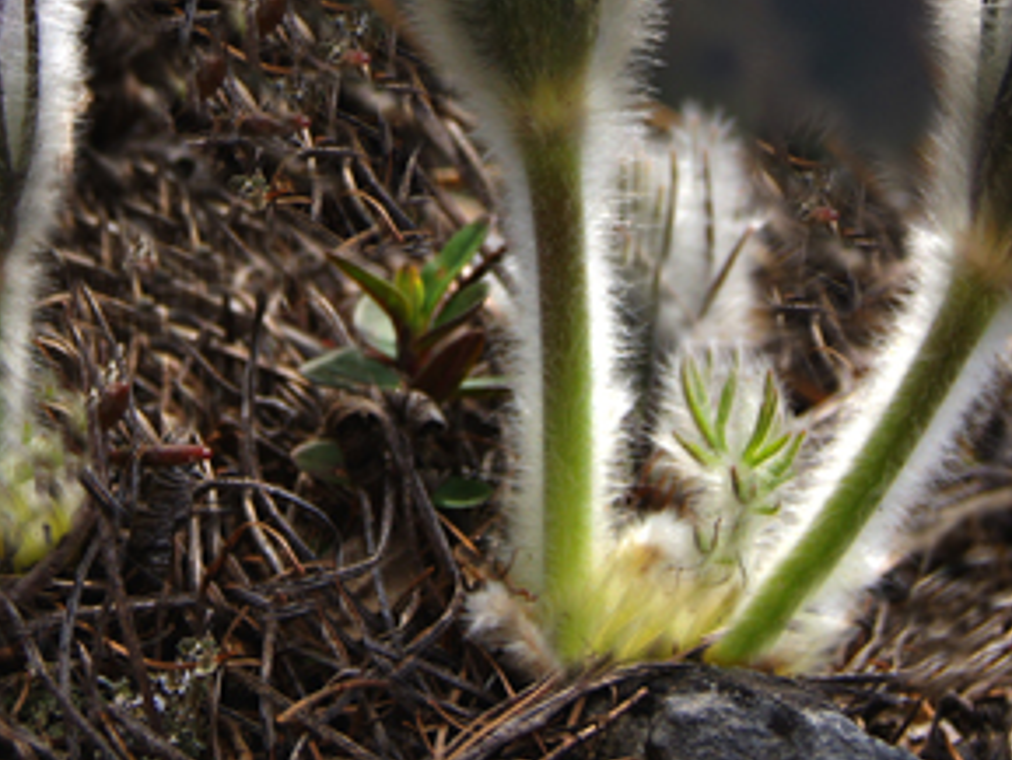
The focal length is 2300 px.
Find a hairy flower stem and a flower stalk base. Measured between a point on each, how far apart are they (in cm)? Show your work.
Hairy flower stem: at (562, 362), depth ≈ 16.3 cm
Flower stalk base: at (880, 467), depth ≈ 15.9 cm
Gap across the image ≈ 2.3 cm
Depth gap = 16.3 - 15.9 = 0.4 cm
Straight-line distance = √(gap across the image² + depth gap²) = √(2.3² + 0.4²) = 2.3 cm
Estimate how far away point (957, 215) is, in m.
0.158
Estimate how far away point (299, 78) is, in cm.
19.5
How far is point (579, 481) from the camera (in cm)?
16.3
